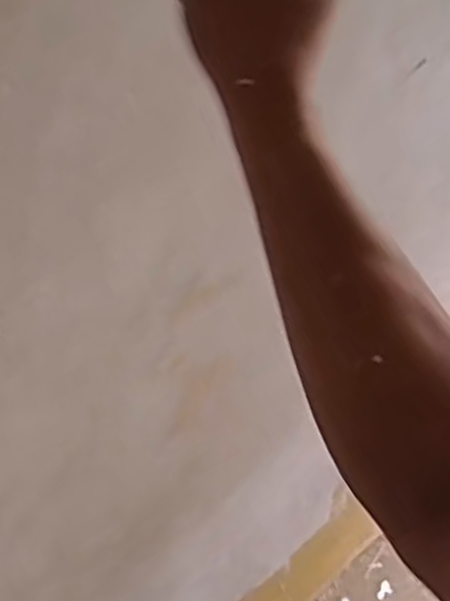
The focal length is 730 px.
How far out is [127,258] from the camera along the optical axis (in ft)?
1.955

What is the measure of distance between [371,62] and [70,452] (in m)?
0.439

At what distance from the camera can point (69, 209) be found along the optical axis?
0.511 meters

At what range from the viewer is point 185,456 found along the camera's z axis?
0.824m

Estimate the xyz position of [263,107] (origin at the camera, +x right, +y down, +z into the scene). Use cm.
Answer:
(1.7, -8.8, 33.6)

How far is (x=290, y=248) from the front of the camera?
36.4cm

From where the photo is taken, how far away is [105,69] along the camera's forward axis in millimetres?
462

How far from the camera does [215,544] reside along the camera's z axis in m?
1.033

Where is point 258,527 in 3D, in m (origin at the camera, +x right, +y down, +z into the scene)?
(0.049, 0.352, 1.170)

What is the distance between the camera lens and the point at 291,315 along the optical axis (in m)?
0.384

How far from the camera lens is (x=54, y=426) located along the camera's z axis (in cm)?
61.0

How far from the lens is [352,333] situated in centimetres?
36.2

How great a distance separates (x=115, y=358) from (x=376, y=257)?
33.3 centimetres

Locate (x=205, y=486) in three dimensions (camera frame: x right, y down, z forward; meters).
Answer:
(-0.026, 0.227, 0.911)

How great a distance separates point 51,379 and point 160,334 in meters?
0.133

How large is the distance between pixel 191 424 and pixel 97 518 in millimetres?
141

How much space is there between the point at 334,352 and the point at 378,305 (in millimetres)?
31
